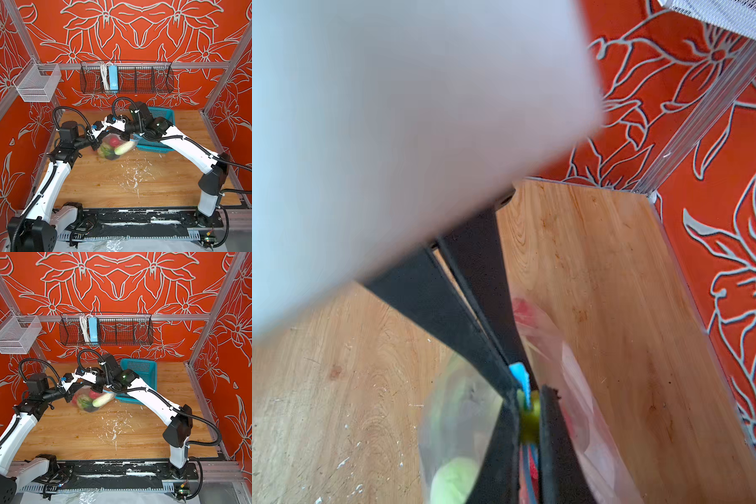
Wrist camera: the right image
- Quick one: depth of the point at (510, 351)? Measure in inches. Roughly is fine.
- The depth is 4 in.
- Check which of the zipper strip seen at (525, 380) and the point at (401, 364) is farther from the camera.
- The point at (401, 364) lies farther out.
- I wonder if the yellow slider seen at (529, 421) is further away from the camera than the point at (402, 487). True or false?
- False.
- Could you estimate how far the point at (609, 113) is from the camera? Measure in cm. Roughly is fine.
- It's roughly 55 cm from the lens.
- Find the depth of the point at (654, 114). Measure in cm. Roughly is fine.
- Roughly 55 cm.
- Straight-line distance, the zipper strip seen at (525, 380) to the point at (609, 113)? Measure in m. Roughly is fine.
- Just about 0.58 m.
